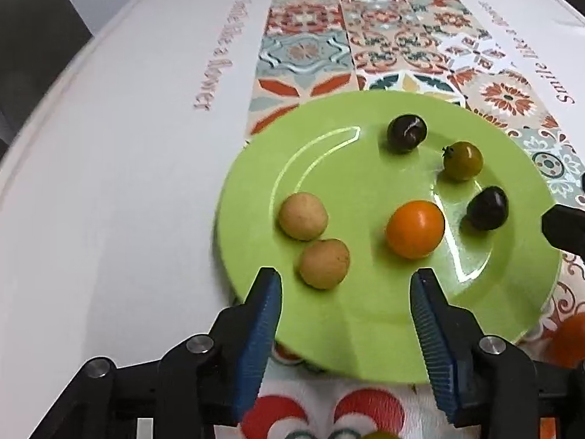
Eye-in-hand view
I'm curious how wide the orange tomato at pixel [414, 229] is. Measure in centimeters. 3.3 cm
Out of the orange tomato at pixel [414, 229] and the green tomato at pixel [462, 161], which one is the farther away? The green tomato
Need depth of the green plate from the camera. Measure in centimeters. 18.3 cm
